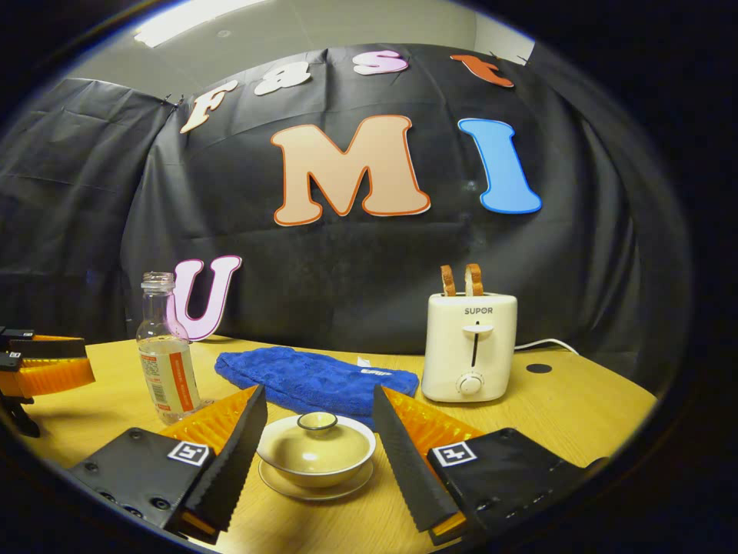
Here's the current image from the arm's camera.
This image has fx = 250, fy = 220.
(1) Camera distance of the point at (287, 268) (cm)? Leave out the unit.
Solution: 61.7
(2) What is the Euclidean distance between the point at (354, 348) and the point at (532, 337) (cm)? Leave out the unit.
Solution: 45.7
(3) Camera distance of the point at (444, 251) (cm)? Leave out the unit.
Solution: 54.7
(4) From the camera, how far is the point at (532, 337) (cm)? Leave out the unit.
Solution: 49.2
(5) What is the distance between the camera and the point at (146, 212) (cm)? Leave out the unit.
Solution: 66.1
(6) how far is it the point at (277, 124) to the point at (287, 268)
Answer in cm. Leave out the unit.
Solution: 52.0
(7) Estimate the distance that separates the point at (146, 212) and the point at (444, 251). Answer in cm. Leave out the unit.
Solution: 108.6
